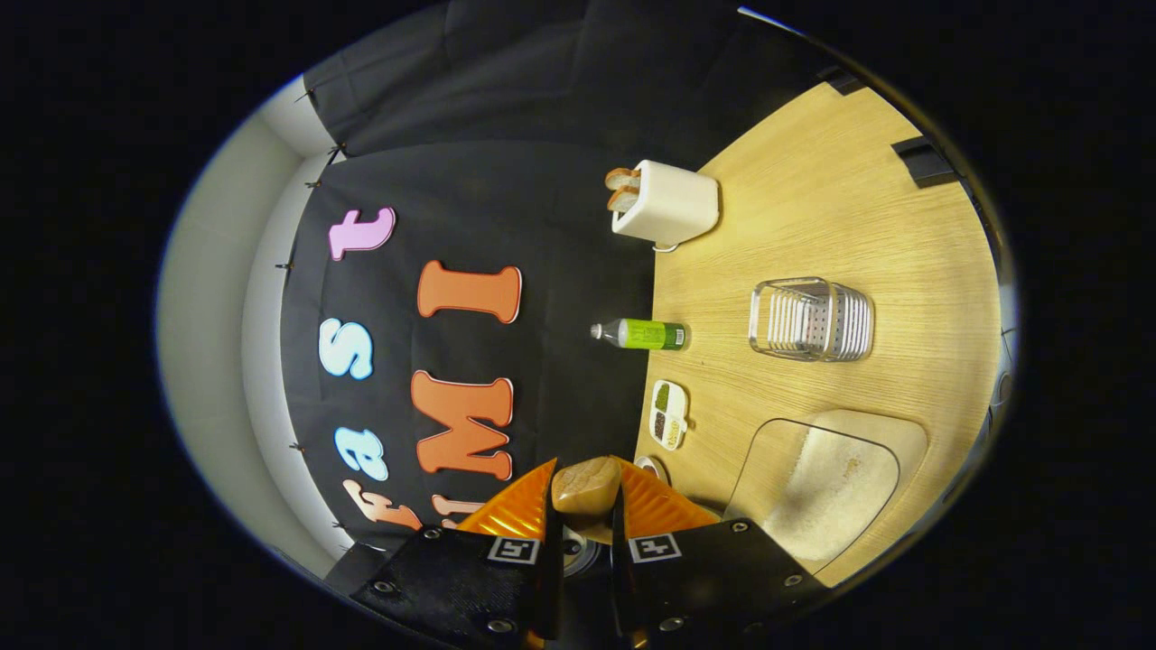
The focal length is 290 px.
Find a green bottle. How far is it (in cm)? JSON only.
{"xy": [643, 334], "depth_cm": 54.8}
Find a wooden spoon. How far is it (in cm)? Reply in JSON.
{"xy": [585, 492], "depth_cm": 8.2}
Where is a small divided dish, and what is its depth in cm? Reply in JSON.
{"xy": [668, 415], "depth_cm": 60.8}
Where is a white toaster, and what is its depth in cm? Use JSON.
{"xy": [668, 212], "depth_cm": 43.2}
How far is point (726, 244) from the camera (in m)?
0.444
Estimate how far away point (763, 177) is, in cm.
31.0
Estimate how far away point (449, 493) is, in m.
0.735
